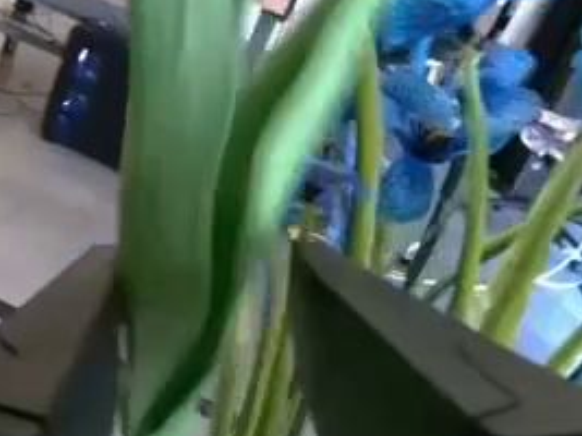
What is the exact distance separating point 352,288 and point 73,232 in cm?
231.3

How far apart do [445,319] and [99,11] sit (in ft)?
9.718

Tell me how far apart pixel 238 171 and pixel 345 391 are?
32mm

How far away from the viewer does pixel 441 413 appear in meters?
0.068

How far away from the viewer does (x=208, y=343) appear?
106 mm

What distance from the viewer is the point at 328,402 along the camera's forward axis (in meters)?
0.093

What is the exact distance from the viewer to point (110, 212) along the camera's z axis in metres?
2.532

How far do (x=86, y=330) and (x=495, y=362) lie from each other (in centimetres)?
4.1

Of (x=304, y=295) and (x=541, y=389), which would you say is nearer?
(x=541, y=389)

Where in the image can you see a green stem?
(171, 99)

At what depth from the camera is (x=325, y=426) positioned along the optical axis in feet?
0.311

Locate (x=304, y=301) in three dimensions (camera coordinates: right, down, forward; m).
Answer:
(0.001, 0.011, 0.098)

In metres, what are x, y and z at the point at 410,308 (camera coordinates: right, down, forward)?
(0.013, 0.010, 0.086)

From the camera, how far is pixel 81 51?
2682 mm

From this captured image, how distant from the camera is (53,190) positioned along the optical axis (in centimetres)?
244.4

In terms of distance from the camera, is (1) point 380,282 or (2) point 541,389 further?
(1) point 380,282

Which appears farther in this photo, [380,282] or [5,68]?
[5,68]

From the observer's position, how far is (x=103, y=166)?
282.2cm
